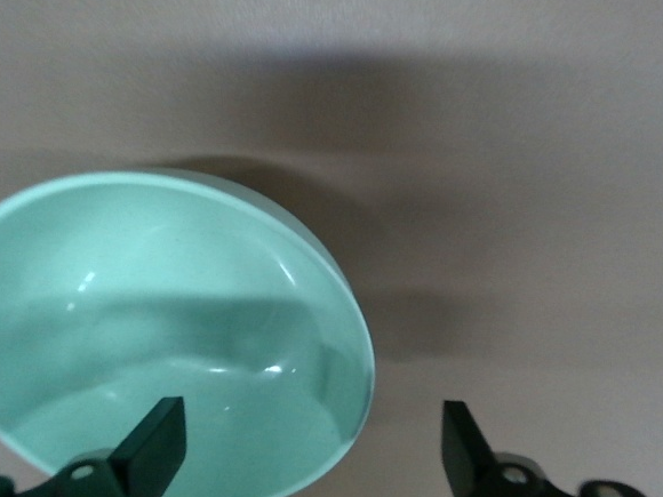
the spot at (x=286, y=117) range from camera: 0.160 meters.
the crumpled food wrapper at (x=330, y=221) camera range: Crumpled food wrapper not visible.
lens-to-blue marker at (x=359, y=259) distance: Not found.
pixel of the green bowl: (x=174, y=338)
